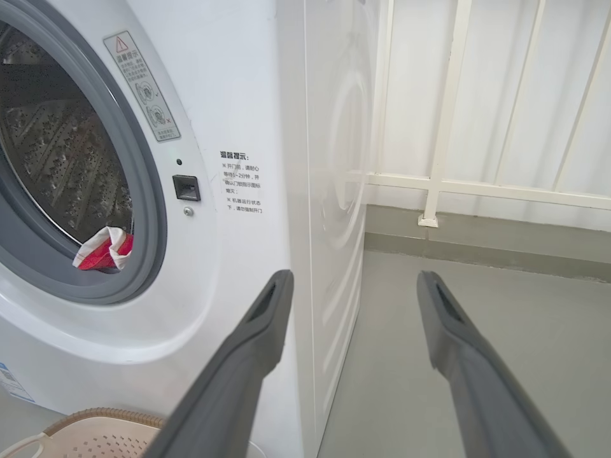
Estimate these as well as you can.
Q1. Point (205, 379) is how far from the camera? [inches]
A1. 2.7 in

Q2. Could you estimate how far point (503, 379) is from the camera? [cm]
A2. 6.0 cm

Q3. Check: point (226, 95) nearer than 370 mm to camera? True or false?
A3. true

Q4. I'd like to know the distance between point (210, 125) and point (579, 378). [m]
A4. 0.866 m

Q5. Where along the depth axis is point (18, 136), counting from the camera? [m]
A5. 0.484 m

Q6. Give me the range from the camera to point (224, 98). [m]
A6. 0.229 m

